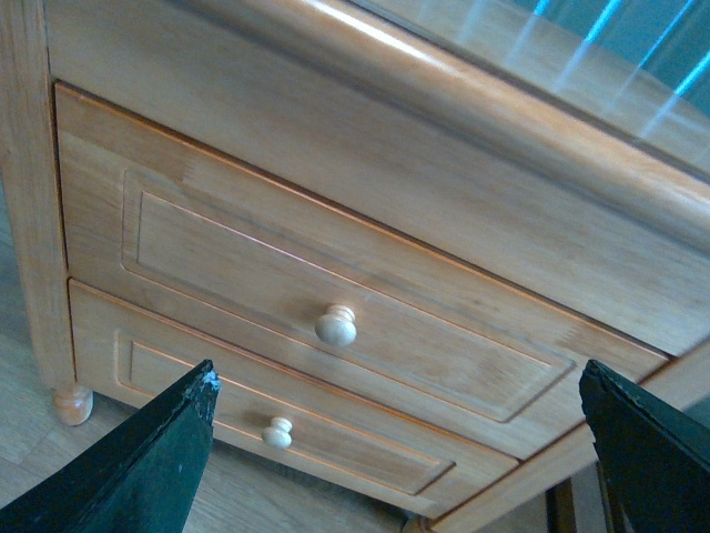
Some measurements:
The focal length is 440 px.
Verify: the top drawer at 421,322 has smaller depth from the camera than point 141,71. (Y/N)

N

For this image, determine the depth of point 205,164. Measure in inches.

9.1 in

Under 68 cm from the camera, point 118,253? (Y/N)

Y

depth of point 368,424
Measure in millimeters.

355 mm

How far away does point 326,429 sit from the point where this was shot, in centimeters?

37.1 cm

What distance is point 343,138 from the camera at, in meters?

0.201 m

